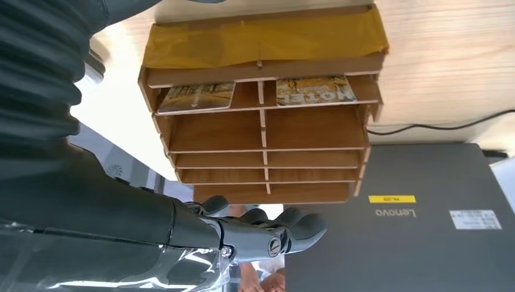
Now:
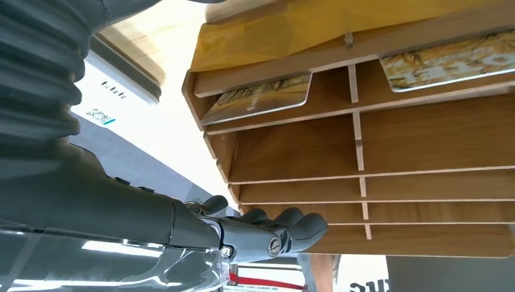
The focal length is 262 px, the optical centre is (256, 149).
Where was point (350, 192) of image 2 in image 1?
[256, 161]
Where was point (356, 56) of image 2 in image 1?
[263, 76]
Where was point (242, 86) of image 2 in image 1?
[186, 84]
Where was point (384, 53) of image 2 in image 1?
[279, 77]
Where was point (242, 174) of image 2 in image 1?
[179, 145]
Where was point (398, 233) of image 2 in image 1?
[287, 189]
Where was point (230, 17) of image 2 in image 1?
[175, 22]
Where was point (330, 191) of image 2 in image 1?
[243, 160]
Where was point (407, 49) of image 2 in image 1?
[291, 77]
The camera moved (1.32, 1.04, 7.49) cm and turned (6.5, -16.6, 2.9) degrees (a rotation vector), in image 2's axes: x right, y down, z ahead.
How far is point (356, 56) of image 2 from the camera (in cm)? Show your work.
Match in image 1: (263, 76)
Lens distortion: small
Corrected for the turn = (263, 76) rotated by (-6.5, 16.6, -2.9) degrees = (337, 102)
Shift in y = 102 - 56 = 46 px
Pixels from centre = 102 - 149 = -47 px
Depth = (focal length * move down - pixels from centre * move ahead) / shift = (262 * 1.04 - (-47) * 7.49) / 46 = (272.48 - (-352.03)) / 46 = 624.51 / 46 = 13.6 cm
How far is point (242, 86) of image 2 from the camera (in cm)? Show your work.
Match in image 1: (186, 84)
Lens distortion: small
Corrected for the turn = (186, 84) rotated by (-6.5, 16.6, -2.9) degrees = (262, 118)
Shift in y = 118 - 86 = 32 px
Pixels from centre = 118 - 149 = -31 px
Depth = (focal length * move down - pixels from centre * move ahead) / shift = (262 * 1.04 - (-31) * 7.49) / 32 = (272.48 - (-232.19)) / 32 = 504.67 / 32 = 15.8 cm
